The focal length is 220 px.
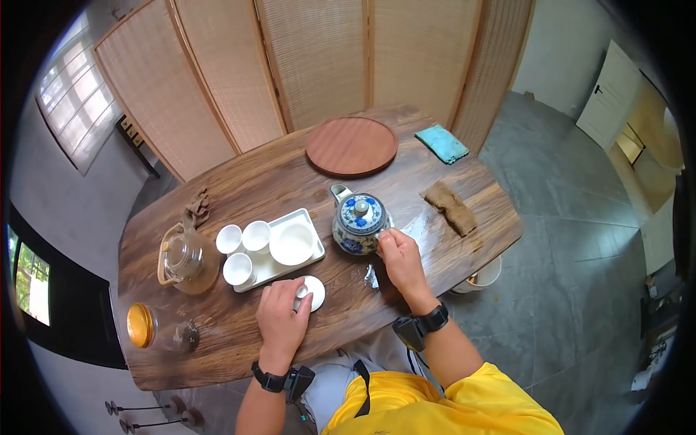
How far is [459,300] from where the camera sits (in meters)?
1.099

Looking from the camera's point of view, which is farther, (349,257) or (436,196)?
(436,196)

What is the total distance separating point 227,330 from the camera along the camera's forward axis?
1.227 feet

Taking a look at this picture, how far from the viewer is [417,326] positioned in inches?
12.78

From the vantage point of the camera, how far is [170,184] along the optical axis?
1605 millimetres

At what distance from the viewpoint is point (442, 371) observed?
0.302 meters

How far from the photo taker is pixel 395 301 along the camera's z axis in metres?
0.395

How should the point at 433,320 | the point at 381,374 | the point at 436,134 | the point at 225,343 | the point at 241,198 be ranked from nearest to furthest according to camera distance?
the point at 433,320
the point at 225,343
the point at 381,374
the point at 241,198
the point at 436,134

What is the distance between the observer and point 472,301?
106.4cm

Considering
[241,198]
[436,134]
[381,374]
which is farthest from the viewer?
[436,134]

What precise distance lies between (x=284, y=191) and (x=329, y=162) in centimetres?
13.2

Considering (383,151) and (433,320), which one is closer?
(433,320)

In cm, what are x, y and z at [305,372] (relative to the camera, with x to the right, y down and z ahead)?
(-7.6, 24.7, 31.1)

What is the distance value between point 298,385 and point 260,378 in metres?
0.066

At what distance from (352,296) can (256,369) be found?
0.225 m

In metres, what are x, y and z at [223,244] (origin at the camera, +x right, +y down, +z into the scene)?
(-0.259, 0.039, 0.403)

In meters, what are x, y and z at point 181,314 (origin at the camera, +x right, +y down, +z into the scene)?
(-0.394, 0.207, 0.380)

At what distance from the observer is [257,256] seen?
44.3 cm

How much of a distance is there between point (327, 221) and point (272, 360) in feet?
0.990

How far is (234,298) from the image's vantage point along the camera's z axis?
0.405m

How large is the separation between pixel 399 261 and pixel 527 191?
175.4 cm

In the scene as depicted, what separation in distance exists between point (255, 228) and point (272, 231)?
3.9 centimetres

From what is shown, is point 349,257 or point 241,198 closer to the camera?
point 349,257
